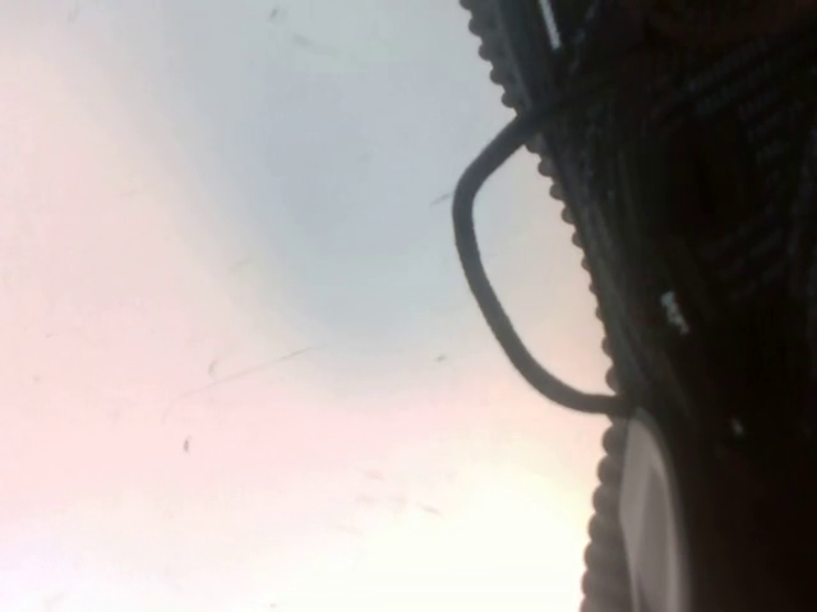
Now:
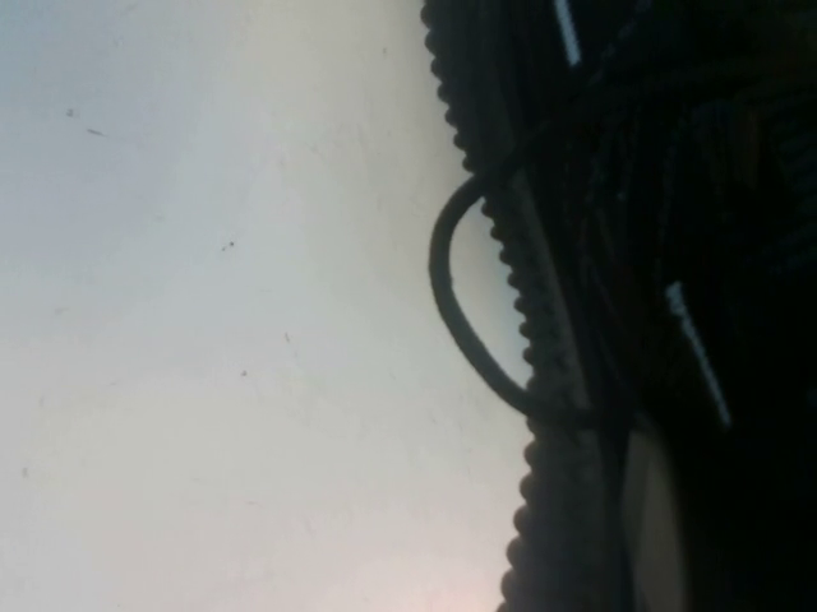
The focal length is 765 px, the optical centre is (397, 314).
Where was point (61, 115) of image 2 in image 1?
[258, 18]
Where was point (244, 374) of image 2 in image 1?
[443, 359]
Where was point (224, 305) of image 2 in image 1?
[427, 272]
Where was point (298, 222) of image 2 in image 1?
[529, 173]
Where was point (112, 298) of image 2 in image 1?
[300, 254]
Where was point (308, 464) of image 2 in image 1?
[508, 476]
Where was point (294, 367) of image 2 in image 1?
[503, 357]
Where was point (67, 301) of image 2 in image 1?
[248, 253]
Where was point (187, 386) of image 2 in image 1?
[375, 367]
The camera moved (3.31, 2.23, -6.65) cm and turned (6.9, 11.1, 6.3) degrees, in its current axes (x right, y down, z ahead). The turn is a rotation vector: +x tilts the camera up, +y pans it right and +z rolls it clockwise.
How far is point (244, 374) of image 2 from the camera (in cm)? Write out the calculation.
Match in image 1: (443, 359)
Lens distortion: small
Without the rotation = (443, 359) rotated by (-6.9, -11.1, -6.3) degrees = (304, 456)
Shift in y = 456 − 374 = 82 px
Pixels from centre = 456 − 314 = 142 px
Depth = (focal length × move down − pixels from centre × move ahead) / shift = (765 × 2.23 − 142 × (-6.65)) / 82 = (1705.95 − (-944.3)) / 82 = 2650.25 / 82 = 32.3 cm
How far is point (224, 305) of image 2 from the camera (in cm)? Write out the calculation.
Match in image 1: (427, 272)
Lens distortion: small
Without the rotation = (427, 272) rotated by (-6.9, -11.1, -6.3) degrees = (278, 370)
Shift in y = 370 − 305 = 65 px
Pixels from centre = 370 − 314 = 56 px
Depth = (focal length × move down − pixels from centre × move ahead) / shift = (765 × 2.23 − 56 × (-6.65)) / 65 = (1705.95 − (-372.4)) / 65 = 2078.35 / 65 = 32.0 cm
